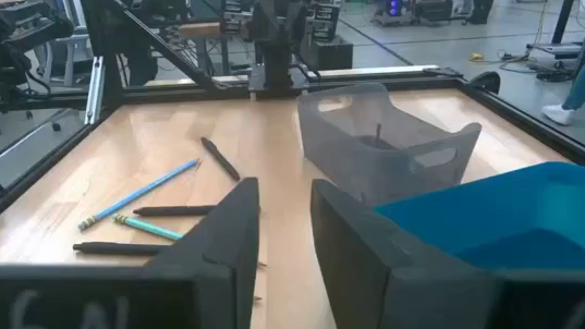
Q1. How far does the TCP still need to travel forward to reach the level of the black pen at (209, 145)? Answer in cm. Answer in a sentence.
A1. The black pen at (209, 145) lies ahead of the gripper tips, along the gripper axis, by 40.9 centimetres.

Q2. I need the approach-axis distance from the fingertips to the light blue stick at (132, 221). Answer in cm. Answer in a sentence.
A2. Ignoring sideways offset, the light blue stick at (132, 221) is ahead of the fingertips along the gripper's pointing direction by 23.1 centimetres.

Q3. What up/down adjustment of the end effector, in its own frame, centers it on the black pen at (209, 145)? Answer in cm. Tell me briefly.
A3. You'd move 14.0 centimetres down.

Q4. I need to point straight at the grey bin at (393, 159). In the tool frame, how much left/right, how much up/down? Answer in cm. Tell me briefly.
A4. Move 12.6 centimetres right and 7.8 centimetres down.

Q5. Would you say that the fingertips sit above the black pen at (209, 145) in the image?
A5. No.

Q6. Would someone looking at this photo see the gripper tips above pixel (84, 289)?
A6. Yes.

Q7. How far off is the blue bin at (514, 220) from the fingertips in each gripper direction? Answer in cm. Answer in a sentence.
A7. In gripper coordinates, the offset from the fingertips to the blue bin at (514, 220) is 23.3 centimetres right, 12.6 centimetres down and 18.1 centimetres forward.

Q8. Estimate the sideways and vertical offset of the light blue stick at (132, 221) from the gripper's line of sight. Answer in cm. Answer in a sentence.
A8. Getting the TCP in line with the light blue stick at (132, 221) takes 13.7 centimetres left and 15.9 centimetres down.

